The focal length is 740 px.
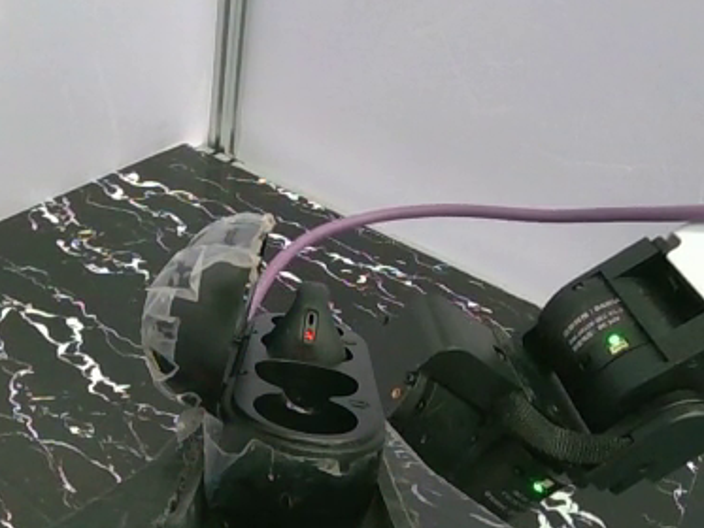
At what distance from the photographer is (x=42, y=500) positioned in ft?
1.61

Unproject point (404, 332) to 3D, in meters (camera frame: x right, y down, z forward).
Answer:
(0.020, 0.027, 0.289)

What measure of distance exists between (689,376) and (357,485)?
225mm

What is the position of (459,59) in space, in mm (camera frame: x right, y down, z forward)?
(115, -219, 827)

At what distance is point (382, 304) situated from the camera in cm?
76.1

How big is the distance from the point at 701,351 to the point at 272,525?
0.23 metres

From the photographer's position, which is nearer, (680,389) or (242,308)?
(242,308)

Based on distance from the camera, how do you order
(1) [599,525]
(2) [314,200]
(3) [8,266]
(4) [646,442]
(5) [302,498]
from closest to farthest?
1. (5) [302,498]
2. (4) [646,442]
3. (1) [599,525]
4. (3) [8,266]
5. (2) [314,200]

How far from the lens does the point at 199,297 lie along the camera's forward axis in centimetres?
9.3

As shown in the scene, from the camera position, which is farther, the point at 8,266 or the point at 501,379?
the point at 8,266

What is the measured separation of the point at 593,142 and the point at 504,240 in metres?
0.15

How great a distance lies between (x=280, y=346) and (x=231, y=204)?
0.77 metres

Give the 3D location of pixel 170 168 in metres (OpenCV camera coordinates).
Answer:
(-0.228, -0.119, 0.924)

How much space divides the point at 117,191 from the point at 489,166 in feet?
1.41

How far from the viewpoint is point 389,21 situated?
0.85 metres

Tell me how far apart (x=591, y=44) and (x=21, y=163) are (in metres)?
0.59

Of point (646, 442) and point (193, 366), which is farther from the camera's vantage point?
point (646, 442)

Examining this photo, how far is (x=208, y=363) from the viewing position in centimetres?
9.5

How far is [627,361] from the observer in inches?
11.45

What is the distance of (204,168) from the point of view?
0.94 meters

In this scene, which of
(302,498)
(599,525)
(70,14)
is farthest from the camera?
(70,14)

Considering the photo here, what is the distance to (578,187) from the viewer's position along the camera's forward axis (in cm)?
81.4

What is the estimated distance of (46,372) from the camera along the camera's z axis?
1.955 feet
